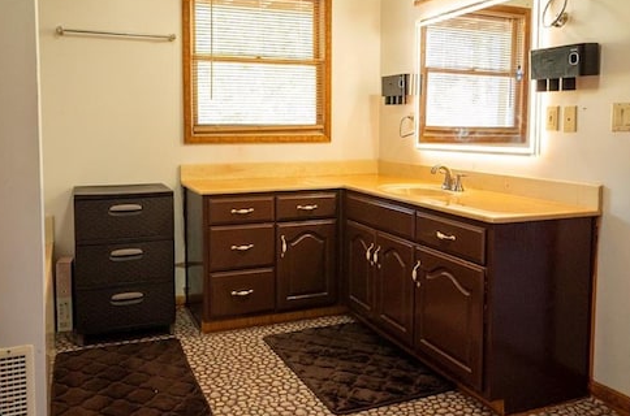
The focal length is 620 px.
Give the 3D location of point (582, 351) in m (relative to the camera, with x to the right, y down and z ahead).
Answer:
(1.11, 0.60, 2.63)

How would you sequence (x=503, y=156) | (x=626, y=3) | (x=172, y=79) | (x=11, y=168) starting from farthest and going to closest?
1. (x=172, y=79)
2. (x=503, y=156)
3. (x=626, y=3)
4. (x=11, y=168)

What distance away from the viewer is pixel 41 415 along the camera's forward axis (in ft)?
6.66

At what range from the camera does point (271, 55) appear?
392cm

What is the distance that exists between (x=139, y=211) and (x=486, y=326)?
1.82m

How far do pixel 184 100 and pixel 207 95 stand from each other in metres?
0.16

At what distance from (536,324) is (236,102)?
2.23m

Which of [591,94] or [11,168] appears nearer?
[11,168]

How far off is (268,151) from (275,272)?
87cm

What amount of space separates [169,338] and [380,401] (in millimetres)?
1269

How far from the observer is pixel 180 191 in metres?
3.78

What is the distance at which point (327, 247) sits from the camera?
3597mm

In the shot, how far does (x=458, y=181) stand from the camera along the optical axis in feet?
10.7

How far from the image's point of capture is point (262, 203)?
339cm

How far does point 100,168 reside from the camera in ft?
11.7

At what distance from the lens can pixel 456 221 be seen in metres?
2.57

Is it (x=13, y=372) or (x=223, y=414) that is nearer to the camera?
(x=13, y=372)

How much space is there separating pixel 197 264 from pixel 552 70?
2080mm

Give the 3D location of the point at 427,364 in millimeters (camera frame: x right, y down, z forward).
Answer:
(519, 724, 2915)

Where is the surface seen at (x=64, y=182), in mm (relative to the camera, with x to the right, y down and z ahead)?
(-1429, -145, 3505)

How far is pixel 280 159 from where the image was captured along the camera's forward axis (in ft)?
13.1

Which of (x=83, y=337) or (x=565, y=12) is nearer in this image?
(x=565, y=12)

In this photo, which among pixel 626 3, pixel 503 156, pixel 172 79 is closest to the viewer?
pixel 626 3
